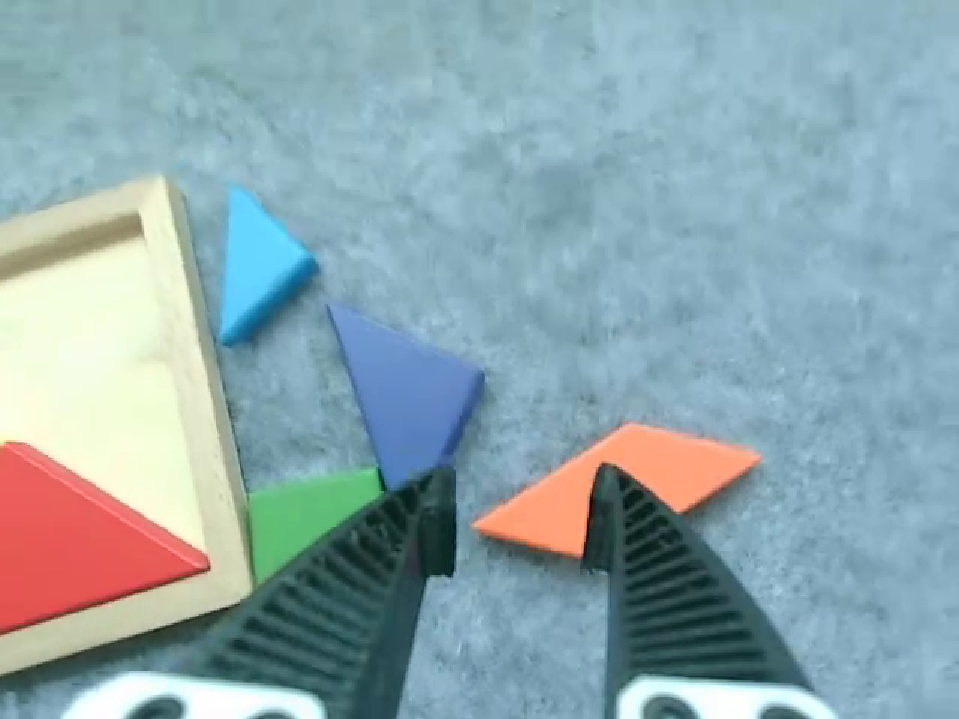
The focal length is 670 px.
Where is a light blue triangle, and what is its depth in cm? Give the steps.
Location: (267, 265)
Edges: (225, 266), (316, 272)
Size in the image = √((316 - 225)² + (272 - 266)²) = 91 px
Physical size ≈ 2.6 cm
Distance from the camera = focal length · physical size / size in the image = 670 · 2.6 / 91 = 19.1 cm
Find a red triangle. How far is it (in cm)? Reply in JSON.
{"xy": [78, 550], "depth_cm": 18.0}
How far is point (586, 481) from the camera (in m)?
0.18
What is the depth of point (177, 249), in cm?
20.0
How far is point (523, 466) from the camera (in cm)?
18.9
